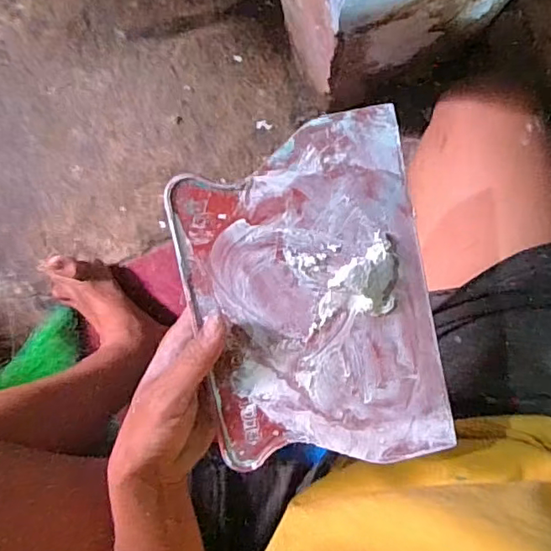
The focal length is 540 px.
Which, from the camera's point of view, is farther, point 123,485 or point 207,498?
point 207,498

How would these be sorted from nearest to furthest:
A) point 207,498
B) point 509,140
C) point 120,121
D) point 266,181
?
point 266,181, point 207,498, point 509,140, point 120,121

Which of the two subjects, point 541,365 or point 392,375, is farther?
point 541,365

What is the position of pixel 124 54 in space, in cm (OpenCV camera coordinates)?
(-20.6, -30.2, 74.2)

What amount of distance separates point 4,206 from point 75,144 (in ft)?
0.43

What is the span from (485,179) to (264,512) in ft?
1.11

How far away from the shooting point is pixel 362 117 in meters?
0.32

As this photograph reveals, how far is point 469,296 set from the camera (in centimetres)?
46.7

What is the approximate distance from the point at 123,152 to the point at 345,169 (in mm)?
485

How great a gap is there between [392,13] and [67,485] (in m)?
0.45

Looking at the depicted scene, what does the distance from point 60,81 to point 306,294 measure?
59.2cm

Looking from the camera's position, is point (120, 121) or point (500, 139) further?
point (120, 121)

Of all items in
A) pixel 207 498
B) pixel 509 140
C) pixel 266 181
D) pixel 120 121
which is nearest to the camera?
pixel 266 181

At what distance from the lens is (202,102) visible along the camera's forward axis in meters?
0.72

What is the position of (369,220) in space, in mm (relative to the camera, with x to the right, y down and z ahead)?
(57, -33, 327)

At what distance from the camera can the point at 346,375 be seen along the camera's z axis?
1.093ft

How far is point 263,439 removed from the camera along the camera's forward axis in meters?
0.33

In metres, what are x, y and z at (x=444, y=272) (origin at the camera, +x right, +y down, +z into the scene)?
(0.149, -0.003, 0.478)

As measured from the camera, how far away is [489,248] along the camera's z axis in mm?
463

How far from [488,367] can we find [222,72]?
0.51m

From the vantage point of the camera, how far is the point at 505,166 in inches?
18.43

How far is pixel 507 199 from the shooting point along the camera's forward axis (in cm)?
46.0

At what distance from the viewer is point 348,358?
13.08 inches
